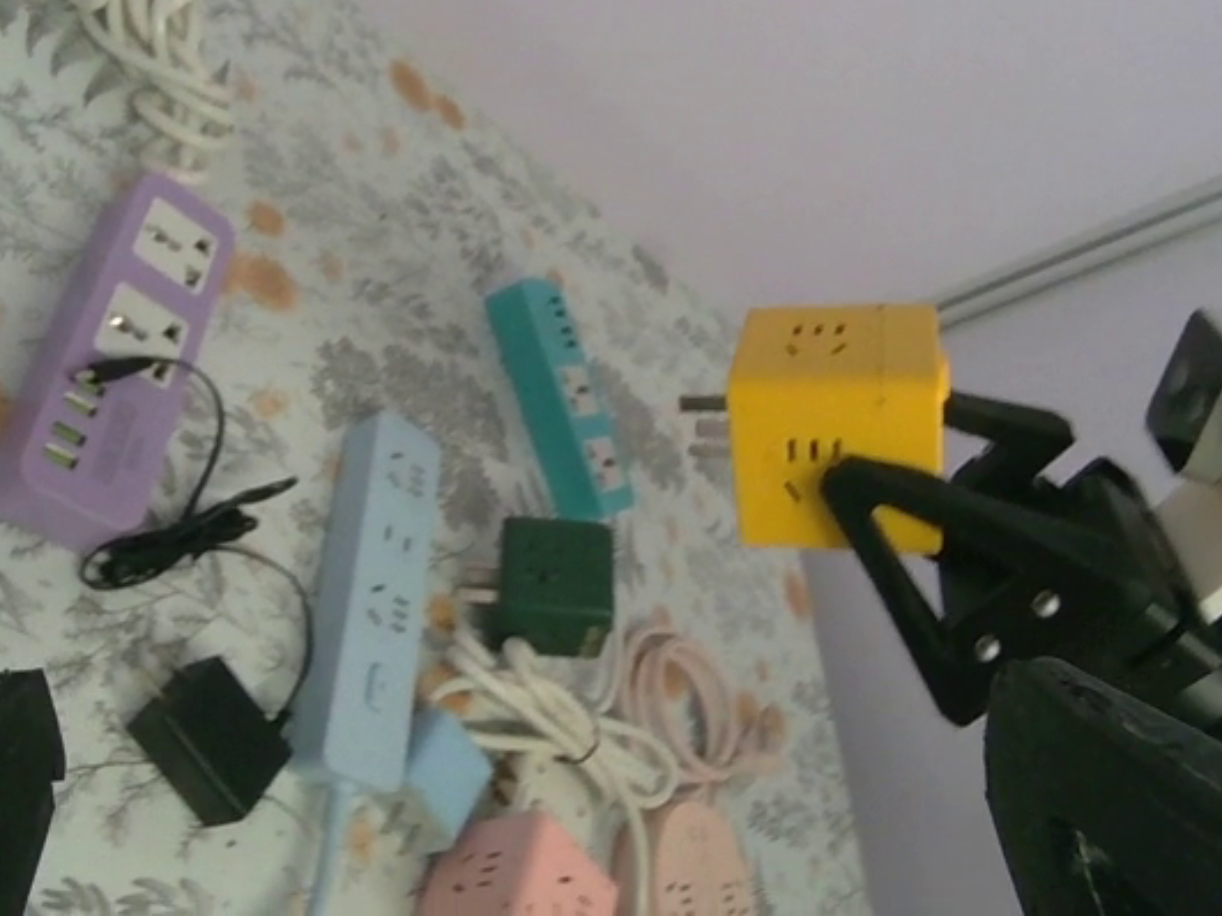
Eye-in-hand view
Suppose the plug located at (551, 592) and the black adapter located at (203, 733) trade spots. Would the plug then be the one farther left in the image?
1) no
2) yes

2

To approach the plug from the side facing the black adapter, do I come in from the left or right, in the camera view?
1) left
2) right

1

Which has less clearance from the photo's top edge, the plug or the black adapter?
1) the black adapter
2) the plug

2

